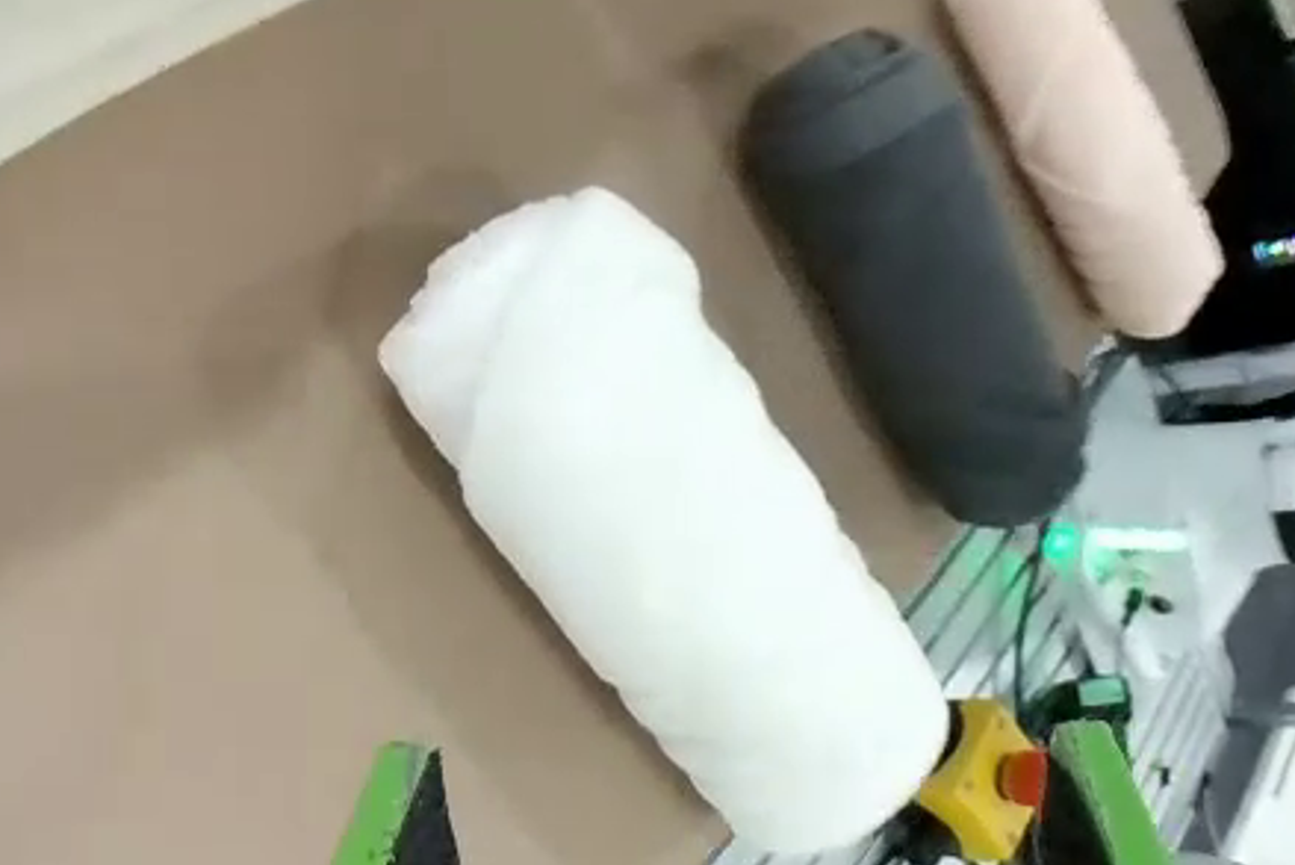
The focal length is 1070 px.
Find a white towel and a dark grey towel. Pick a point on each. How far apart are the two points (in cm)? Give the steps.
White towel: pixel (559, 358), depth ≈ 26.2 cm
Dark grey towel: pixel (865, 172), depth ≈ 36.8 cm
Difference across the image ≈ 11.8 cm
Depth difference = 36.8 - 26.2 = 10.6 cm
Distance = √(difference across the image² + depth difference²) = √(11.8² + 10.6²) = 15.9 cm
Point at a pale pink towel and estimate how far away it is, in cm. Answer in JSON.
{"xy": [1089, 134], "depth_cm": 49.1}
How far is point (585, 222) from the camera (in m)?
0.274
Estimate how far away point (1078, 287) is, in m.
0.571
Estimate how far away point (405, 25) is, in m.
0.314
